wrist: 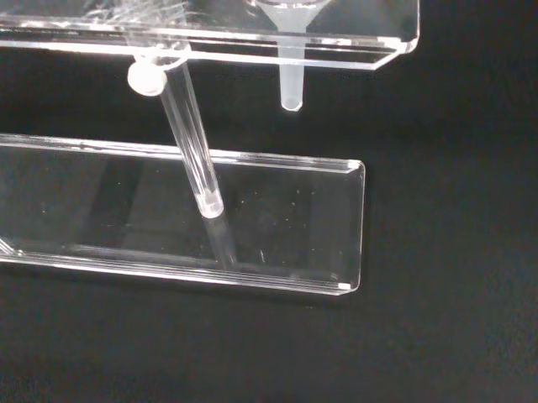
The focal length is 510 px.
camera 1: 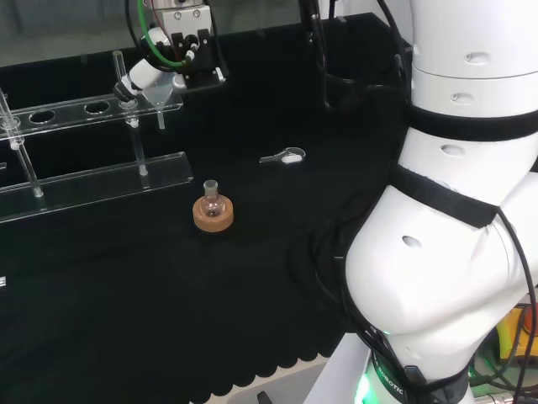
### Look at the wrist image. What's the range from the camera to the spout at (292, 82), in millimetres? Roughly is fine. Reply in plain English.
The camera is 225 mm from the spout at (292, 82).

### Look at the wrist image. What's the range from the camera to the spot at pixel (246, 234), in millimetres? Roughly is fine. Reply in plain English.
Around 332 mm.

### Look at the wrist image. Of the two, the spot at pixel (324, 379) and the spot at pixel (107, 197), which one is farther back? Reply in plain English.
The spot at pixel (107, 197) is more distant.

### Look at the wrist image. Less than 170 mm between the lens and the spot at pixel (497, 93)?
no

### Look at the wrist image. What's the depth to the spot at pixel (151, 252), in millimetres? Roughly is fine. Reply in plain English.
Depth: 328 mm.

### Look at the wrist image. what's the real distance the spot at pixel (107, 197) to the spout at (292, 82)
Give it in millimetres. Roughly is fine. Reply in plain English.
That's roughly 182 mm.

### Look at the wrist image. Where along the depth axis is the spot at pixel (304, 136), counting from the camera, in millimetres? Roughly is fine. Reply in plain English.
It's 374 mm away.

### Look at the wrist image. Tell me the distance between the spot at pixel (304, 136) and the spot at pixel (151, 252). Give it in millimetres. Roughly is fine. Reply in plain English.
It's about 137 mm.

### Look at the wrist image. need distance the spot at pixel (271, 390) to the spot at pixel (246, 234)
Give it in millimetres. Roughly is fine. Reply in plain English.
I'd say 97 mm.

